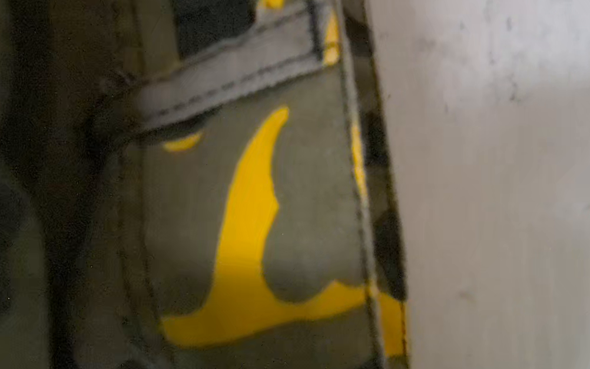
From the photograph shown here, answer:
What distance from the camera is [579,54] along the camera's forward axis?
80mm

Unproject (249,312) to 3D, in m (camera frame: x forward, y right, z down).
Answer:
(0.083, -0.009, 0.026)

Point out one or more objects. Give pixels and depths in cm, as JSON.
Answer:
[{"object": "trousers", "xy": [279, 229], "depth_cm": 8.0}]

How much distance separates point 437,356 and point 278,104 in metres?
0.066

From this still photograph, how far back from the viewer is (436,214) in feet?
0.299

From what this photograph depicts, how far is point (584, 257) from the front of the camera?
8.0cm

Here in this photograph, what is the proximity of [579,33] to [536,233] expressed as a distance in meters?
0.039

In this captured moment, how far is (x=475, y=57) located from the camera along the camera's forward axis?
0.088 metres

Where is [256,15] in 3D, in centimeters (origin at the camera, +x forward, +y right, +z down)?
(8.0, -0.7, -3.1)

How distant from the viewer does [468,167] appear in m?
0.088

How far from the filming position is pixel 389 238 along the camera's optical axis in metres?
0.090

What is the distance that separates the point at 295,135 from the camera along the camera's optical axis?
78mm

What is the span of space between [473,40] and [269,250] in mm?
61

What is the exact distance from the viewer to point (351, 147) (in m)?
0.074

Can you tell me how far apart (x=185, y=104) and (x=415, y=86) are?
0.171 feet
